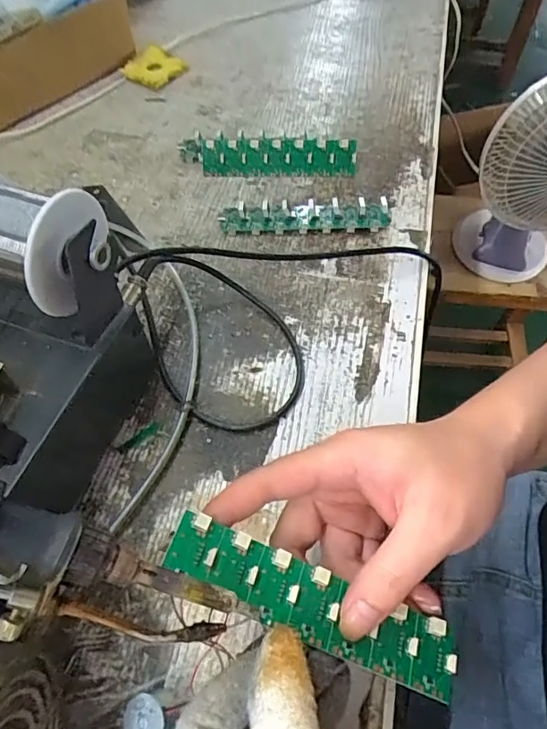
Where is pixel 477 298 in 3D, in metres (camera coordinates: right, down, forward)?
(0.325, -0.105, 0.801)

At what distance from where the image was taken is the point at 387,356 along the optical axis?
35.5cm

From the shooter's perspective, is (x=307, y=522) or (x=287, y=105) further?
(x=287, y=105)

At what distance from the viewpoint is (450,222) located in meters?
0.889

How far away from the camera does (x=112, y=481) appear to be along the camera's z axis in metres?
0.312

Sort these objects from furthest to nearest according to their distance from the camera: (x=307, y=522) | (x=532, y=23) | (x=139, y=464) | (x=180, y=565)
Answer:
1. (x=532, y=23)
2. (x=139, y=464)
3. (x=307, y=522)
4. (x=180, y=565)

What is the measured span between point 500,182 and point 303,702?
2.024 ft

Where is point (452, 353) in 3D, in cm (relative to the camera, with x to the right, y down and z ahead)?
(37.1, -2.3, 104.3)

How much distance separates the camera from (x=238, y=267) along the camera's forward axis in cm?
40.1

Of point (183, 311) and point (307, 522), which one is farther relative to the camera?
point (183, 311)

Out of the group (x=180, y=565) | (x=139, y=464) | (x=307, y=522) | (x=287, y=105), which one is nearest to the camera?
(x=180, y=565)

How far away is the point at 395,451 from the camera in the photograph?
22.8 cm

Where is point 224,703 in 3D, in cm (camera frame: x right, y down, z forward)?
(-1.9, 13.2, 19.6)

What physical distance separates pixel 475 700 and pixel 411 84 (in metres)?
0.544

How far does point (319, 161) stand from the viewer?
1.461ft

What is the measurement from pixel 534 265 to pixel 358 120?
0.452 metres

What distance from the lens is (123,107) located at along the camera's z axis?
20.29 inches

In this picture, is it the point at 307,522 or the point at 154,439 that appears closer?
the point at 307,522

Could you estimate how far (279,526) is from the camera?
0.822ft

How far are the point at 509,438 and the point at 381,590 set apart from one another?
0.101 m

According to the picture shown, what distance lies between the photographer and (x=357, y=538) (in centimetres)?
25.5

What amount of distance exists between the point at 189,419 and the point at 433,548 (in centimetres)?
17.6

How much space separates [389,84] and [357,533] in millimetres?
462
